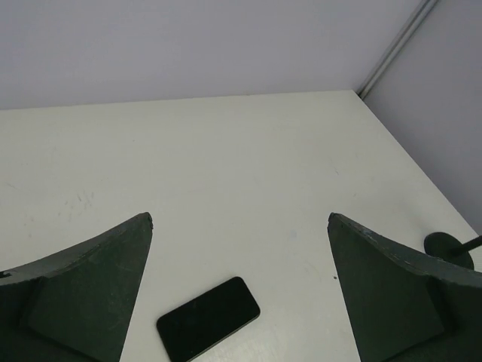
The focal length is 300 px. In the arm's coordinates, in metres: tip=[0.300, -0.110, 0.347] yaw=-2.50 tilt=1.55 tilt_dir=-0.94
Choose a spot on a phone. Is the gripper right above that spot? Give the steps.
Phone: pixel (196, 326)
Going straight down, the gripper lands at: (171, 341)
Error right in the picture ≈ 0.033 m
Error up in the picture ≈ 0.021 m
Picture right, in the arm's axes = (cos(yaw), sin(yaw)) = (cos(-2.50), sin(-2.50)) = (-0.801, -0.598)
Picture up, in the arm's axes = (-sin(yaw), cos(yaw)) = (0.598, -0.801)
Move = error right · picture right + error up · picture up = 0.033 · (-0.801, -0.598) + 0.021 · (0.598, -0.801) = (-0.014, -0.037) m
Target = tip + move = (0.300, -0.110) + (-0.014, -0.037) = (0.286, -0.147) m
Distance to move = √((-0.014)² + (-0.037)²) = 0.040 m
Lined up (within 0.02 m)? 0.040 ≥ 0.02, so no
